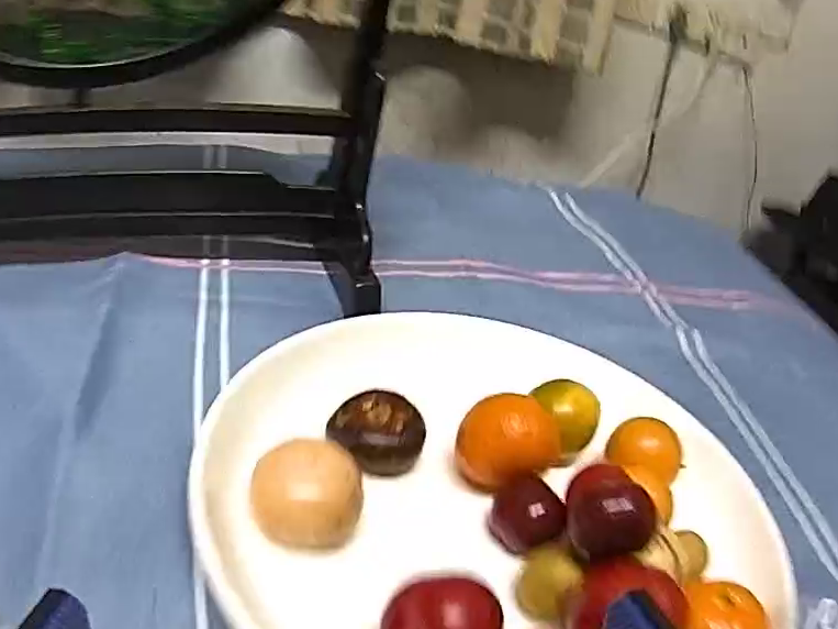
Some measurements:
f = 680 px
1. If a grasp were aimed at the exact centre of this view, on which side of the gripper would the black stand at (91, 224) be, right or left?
Left.
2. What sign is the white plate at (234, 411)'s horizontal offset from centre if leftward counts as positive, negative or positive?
Positive.
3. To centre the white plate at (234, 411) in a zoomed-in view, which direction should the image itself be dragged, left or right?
Right.
